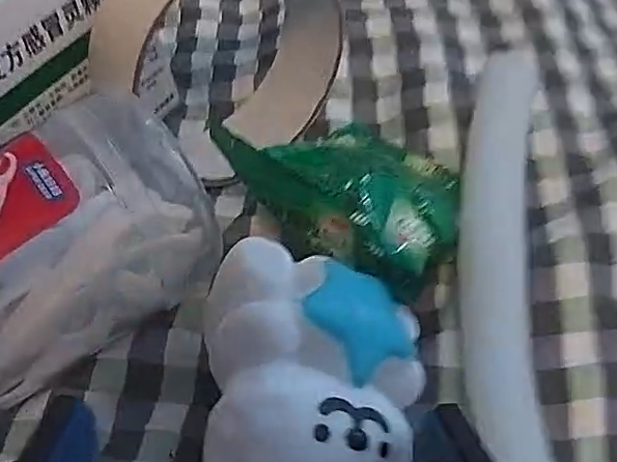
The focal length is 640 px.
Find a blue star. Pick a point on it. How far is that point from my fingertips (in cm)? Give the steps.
Where the fingertips would meet: pixel (262, 420), depth ≈ 12.9 cm
Blue star: pixel (353, 308), depth ≈ 12.5 cm
Forward = object depth - fingertip depth = 12.5 - 12.9 = -0.4 cm
Right of the fingertips ≈ 1.8 cm
Down from the fingertips ≈ -2.4 cm
Distance = sqrt(forward^2 + right^2 + down^2) = sqrt((-0.4)^2 + 1.8^2 + (-2.4)^2) = 3.0 cm
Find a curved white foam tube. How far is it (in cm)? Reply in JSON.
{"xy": [503, 401], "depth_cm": 14.7}
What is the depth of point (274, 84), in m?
0.23
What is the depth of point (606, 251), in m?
0.17
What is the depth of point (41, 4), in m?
0.17
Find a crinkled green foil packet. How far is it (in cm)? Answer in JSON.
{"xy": [347, 196], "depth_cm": 15.5}
